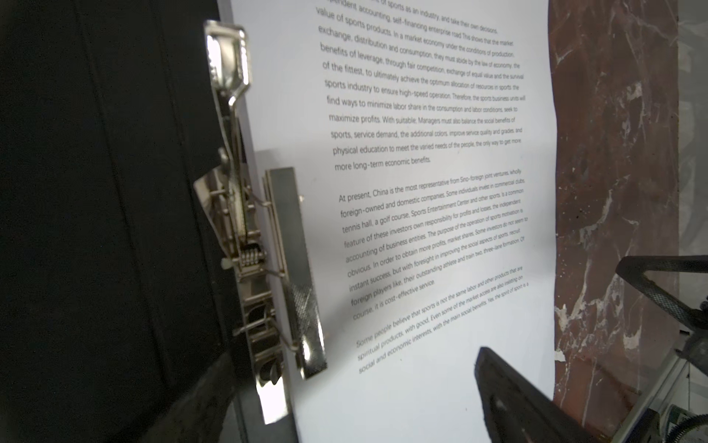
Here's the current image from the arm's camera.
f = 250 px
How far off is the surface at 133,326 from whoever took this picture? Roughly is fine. 0.08 m
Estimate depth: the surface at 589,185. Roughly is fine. 0.25 m
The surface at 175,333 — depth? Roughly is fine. 0.09 m
